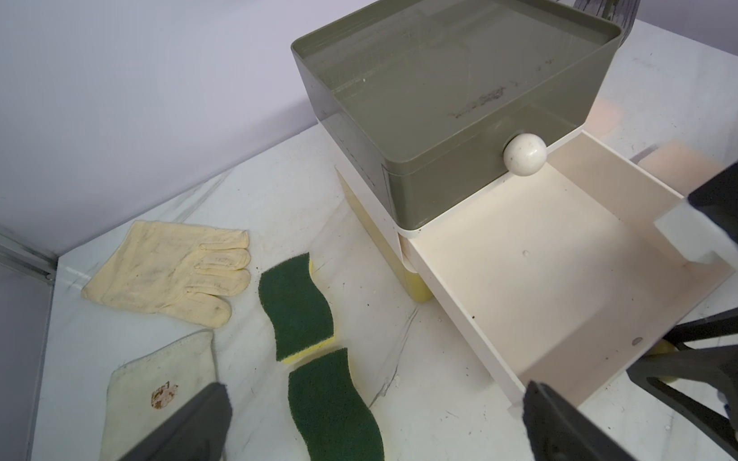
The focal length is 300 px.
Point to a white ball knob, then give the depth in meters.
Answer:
(524,154), 0.211 meters

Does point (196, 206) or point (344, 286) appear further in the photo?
point (196, 206)

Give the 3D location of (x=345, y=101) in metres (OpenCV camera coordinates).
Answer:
(-0.018, -0.096, 0.242)

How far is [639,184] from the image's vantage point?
0.823 ft

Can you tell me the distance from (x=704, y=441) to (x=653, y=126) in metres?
0.379

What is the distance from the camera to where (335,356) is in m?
0.328

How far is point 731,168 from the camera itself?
130mm

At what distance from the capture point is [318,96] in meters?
0.271

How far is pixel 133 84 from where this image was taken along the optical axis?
0.445 metres

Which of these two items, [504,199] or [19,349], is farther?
[19,349]

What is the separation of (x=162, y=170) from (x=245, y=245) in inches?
9.08

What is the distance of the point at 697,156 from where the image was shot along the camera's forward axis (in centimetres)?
38.0

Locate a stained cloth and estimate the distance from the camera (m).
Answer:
[157, 410], 0.351 m

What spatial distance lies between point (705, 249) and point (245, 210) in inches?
20.03

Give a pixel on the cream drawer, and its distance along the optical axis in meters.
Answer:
(470, 322), 0.210 meters

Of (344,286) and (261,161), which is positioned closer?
(344,286)

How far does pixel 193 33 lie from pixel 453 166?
0.438m

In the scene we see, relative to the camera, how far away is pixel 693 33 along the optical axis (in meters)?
0.530

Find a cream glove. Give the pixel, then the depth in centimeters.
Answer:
[166,271], 45.2 centimeters

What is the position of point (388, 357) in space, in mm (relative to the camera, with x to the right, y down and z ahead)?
(22, 131, 335)

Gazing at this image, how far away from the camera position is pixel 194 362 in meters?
0.369
